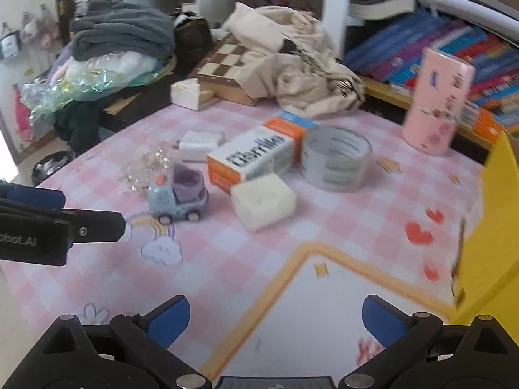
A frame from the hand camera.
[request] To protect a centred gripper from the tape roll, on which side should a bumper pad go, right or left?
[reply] Right
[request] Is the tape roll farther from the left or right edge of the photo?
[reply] Left
